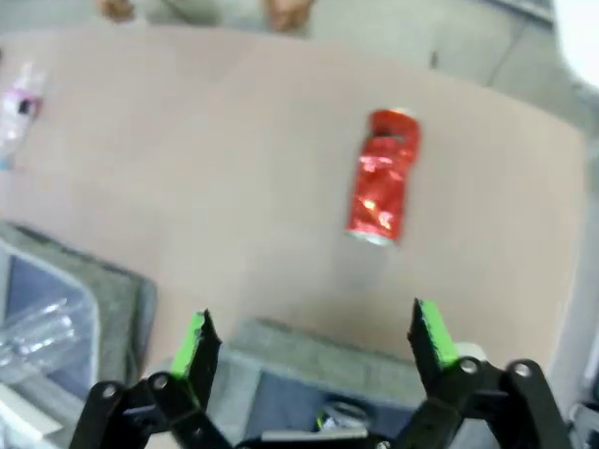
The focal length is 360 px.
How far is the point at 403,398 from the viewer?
0.773 ft

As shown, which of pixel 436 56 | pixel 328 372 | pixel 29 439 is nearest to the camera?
pixel 328 372

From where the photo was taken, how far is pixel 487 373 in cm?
9.2

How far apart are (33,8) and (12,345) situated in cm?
231.6

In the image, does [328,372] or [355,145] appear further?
[355,145]

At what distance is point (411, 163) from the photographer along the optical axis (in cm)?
33.2

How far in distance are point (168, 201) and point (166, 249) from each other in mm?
54

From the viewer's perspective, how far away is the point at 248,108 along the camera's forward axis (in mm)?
393

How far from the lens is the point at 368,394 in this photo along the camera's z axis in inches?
9.19

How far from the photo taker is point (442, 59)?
1.25 meters

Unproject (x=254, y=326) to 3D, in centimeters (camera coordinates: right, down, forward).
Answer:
(-4.4, 10.0, 34.0)

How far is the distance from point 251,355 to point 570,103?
162.8cm

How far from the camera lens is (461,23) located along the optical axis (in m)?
1.27

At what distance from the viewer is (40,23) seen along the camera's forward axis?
146.2 cm

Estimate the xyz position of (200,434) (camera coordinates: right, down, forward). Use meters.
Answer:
(-0.025, 0.054, 0.079)

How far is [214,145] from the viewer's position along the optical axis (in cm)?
39.1

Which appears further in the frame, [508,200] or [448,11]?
[448,11]

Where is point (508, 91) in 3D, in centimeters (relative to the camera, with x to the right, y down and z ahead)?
(83.2, -53.5, 119.7)

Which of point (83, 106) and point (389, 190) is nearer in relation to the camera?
point (389, 190)

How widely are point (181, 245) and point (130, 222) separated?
75 mm

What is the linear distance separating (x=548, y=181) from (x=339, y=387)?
0.33 m

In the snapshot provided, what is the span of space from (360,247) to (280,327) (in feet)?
0.38

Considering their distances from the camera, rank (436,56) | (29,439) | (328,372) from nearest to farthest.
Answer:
1. (328,372)
2. (29,439)
3. (436,56)
